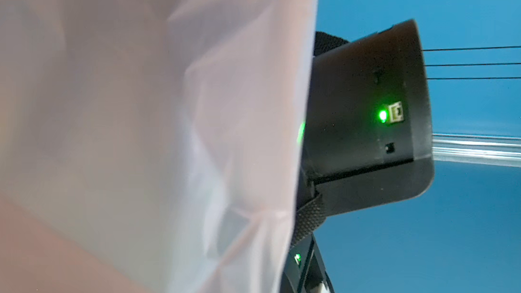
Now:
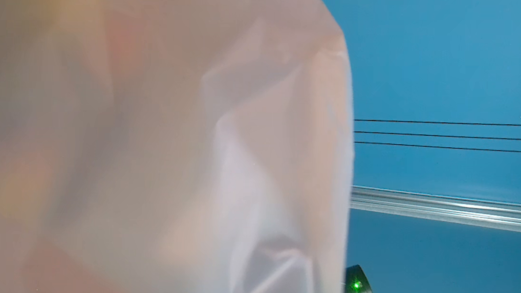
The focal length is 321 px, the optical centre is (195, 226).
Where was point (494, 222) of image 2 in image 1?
[492, 158]
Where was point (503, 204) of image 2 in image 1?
[501, 139]
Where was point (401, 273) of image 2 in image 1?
[395, 215]
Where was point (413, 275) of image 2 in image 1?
[407, 216]
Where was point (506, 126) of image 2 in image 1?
[509, 49]
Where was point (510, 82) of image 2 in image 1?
out of view
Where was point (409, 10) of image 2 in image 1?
out of view
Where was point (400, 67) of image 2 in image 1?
out of view
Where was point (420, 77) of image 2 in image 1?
out of view
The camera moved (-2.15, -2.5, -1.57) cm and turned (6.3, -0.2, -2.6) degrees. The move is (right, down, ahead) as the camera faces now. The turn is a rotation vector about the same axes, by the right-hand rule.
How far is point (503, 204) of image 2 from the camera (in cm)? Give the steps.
In image 1: (501, 139)
Lens distortion: small, but non-square pixels can throw off triangulation
Estimated depth ~ 73.4 cm
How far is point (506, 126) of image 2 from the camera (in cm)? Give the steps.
In image 1: (509, 49)
Lens distortion: small, but non-square pixels can throw off triangulation
Estimated depth ~ 56.8 cm
